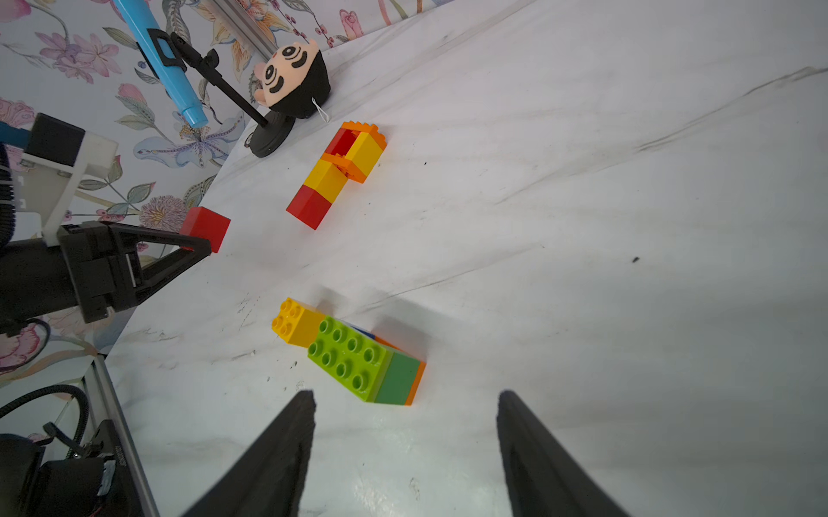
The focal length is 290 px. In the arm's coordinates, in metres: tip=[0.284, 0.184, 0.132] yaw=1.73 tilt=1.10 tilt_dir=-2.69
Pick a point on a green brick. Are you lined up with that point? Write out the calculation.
Green brick: pixel (355, 359)
Spot straight below the gripper: (500, 427)
Gap right in the picture ≈ -0.076 m
Gap up in the picture ≈ 0.034 m
Picture right, in the arm's axes = (cos(yaw), sin(yaw)) = (cos(1.73), sin(1.73)) = (-0.159, 0.987)
Picture up, in the arm's axes = (-sin(yaw), cos(yaw)) = (-0.987, -0.159)
Move = gap right · picture right + gap up · picture up = -0.076 · (-0.159, 0.987) + 0.034 · (-0.987, -0.159) = (-0.021, -0.080) m
Goal = tip + move = (0.284, 0.184) + (-0.021, -0.080) = (0.263, 0.104) m
Length of the move = √((-0.021)² + (-0.080)²) = 0.083 m
Lined up (within 0.02 m)? 0.083 ≥ 0.02, so no
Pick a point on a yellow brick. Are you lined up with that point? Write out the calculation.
Yellow brick: pixel (326, 180)
Spot straight below the gripper: (500, 427)
Gap right in the picture ≈ -0.165 m
Gap up in the picture ≈ 0.249 m
Picture right, in the arm's axes = (cos(yaw), sin(yaw)) = (cos(1.73), sin(1.73)) = (-0.159, 0.987)
Picture up, in the arm's axes = (-sin(yaw), cos(yaw)) = (-0.987, -0.159)
Move = gap right · picture right + gap up · picture up = -0.165 · (-0.159, 0.987) + 0.249 · (-0.987, -0.159) = (-0.220, -0.202) m
Goal = tip + move = (0.284, 0.184) + (-0.220, -0.202) = (0.064, -0.018) m
Length of the move = √((-0.220)² + (-0.202)²) = 0.299 m
Lined up (within 0.02 m)? 0.299 ≥ 0.02, so no
